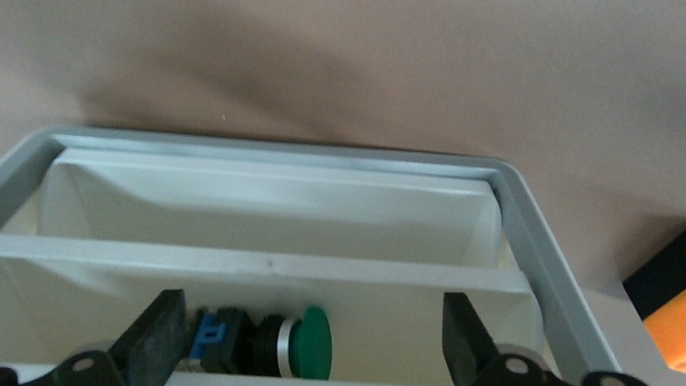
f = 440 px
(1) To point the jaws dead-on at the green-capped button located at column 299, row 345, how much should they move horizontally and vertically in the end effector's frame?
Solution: Left 0.9 centimeters, then down 2.9 centimeters.
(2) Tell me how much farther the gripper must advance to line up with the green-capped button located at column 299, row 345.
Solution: 3.2 centimeters.
